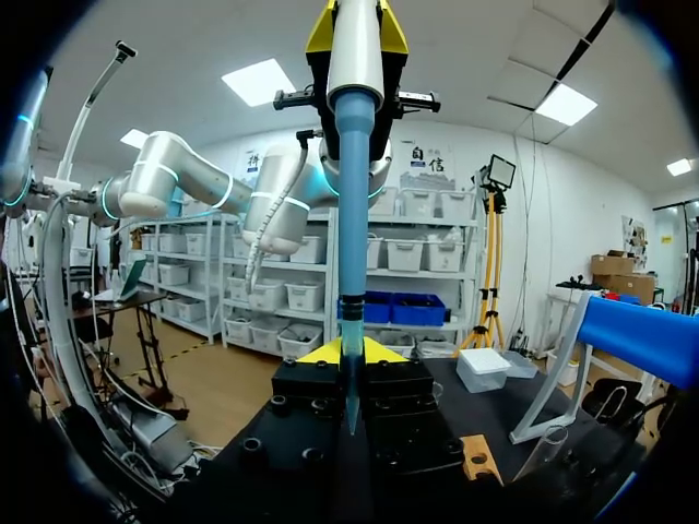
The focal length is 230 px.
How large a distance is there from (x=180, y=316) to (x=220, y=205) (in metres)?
2.669

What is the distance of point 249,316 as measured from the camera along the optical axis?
2.220 metres

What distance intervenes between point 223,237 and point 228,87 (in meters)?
1.570

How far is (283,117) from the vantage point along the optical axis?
2317mm

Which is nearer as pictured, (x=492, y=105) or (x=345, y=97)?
(x=345, y=97)

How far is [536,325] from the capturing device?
1971 mm

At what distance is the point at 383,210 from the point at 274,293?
113.7 cm

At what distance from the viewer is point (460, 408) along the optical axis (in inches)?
14.39

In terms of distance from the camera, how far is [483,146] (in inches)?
84.08

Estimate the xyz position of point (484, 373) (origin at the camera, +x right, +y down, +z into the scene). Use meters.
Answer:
(0.297, 0.271, 0.413)

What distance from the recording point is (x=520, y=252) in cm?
204.2

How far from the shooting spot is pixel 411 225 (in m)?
2.099

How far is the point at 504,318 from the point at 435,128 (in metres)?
2.252

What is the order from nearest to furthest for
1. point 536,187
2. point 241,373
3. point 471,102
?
point 241,373, point 471,102, point 536,187

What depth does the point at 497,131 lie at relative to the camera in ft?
6.889

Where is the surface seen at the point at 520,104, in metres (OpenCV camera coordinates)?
(1.668, -1.513, 1.475)

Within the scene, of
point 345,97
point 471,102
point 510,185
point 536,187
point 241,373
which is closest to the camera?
point 345,97

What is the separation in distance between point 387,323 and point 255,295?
3.734 ft

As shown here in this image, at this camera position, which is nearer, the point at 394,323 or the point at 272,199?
the point at 272,199

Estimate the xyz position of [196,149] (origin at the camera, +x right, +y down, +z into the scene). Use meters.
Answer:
(-2.585, -1.733, 2.821)

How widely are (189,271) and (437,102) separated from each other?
3.484 metres

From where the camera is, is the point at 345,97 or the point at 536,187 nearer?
the point at 345,97

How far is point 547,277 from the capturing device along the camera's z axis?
77.46 inches
